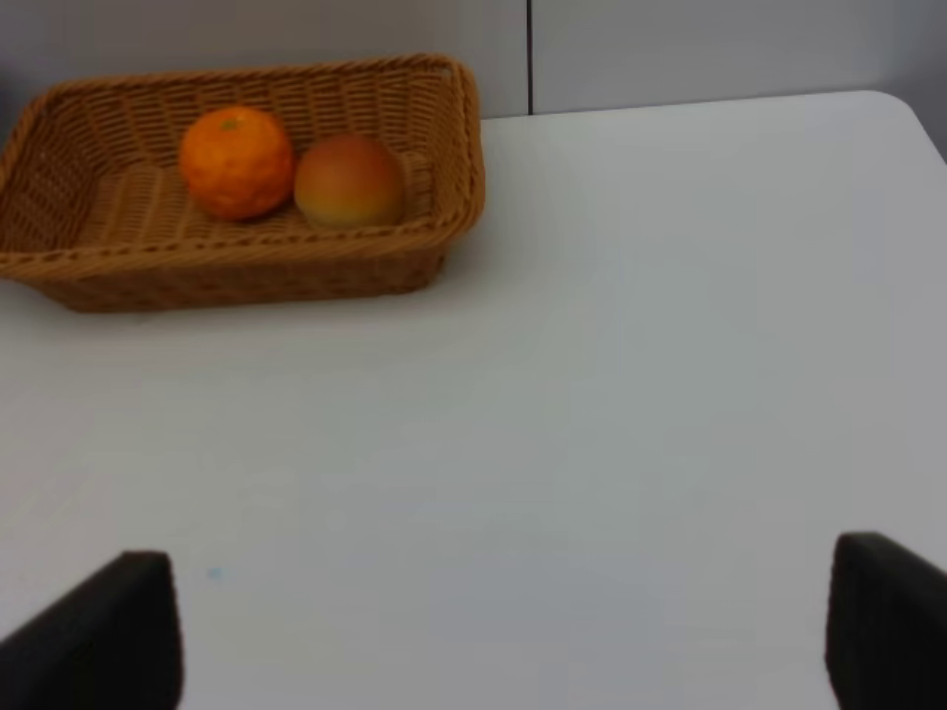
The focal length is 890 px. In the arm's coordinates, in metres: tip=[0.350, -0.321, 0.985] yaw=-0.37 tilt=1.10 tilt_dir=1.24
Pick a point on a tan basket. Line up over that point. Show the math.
Tan basket: at (237, 274)
Spot straight below the gripper: below the image
Error right in the image ≈ -0.157 m
Error up in the image ≈ 0.318 m
Image right, in the arm's axes = (cos(yaw), sin(yaw)) = (cos(-0.37), sin(-0.37)) = (0.932, -0.362)
Image up, in the arm's axes = (-sin(yaw), cos(yaw)) = (0.362, 0.932)
Move = error right × image right + error up × image up = -0.157 × (0.932, -0.362) + 0.318 × (0.362, 0.932) = (-0.031, 0.353) m
Goal = tip + move = (0.350, -0.321) + (-0.031, 0.353) = (0.319, 0.032) m
Distance to move = √((-0.031)² + 0.353²) = 0.354 m
Lined up to begin with (within 0.02 m)? 0.354 ≥ 0.02, so no
